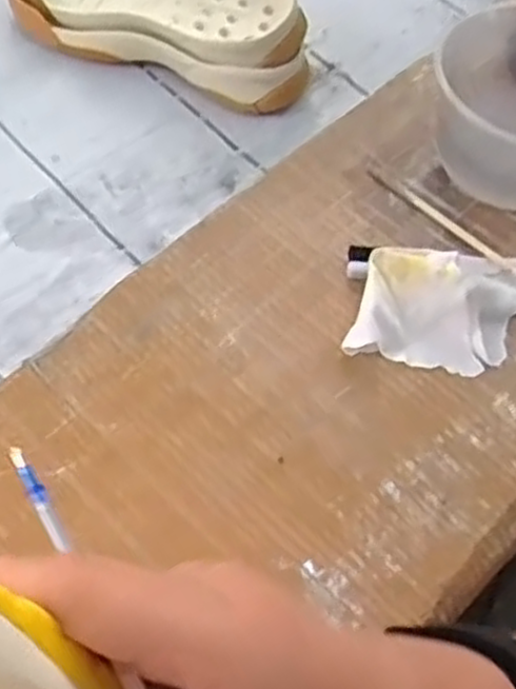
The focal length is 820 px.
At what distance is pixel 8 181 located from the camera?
605 mm

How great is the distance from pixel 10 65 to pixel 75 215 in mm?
168

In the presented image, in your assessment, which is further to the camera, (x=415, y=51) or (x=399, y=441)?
(x=415, y=51)

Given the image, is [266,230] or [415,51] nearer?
[266,230]

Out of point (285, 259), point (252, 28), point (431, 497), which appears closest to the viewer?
point (431, 497)

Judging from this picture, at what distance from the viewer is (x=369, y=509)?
1.449ft

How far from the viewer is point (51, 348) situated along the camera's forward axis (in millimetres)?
484

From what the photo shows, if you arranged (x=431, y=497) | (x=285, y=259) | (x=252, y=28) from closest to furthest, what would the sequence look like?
(x=431, y=497) → (x=285, y=259) → (x=252, y=28)

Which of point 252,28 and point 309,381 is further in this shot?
point 252,28

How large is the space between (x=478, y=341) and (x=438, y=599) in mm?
156

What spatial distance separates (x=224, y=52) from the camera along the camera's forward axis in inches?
25.32

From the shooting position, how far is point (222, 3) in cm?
65.9

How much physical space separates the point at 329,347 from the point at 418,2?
1.347 ft

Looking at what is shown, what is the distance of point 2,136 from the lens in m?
0.627

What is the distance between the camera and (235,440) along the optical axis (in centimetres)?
46.0

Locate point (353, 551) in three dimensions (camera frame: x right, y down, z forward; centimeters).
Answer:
(5.0, 10.8, 42.8)

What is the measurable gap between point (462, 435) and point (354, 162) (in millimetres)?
220

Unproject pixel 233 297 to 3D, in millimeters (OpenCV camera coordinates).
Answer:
(-15, -29, 512)

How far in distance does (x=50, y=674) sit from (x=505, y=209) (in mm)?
481

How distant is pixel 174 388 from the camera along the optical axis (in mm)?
473

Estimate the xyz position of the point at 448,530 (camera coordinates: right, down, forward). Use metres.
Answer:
(0.102, 0.100, 0.442)

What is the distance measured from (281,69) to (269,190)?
0.446ft

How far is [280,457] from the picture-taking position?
0.455m
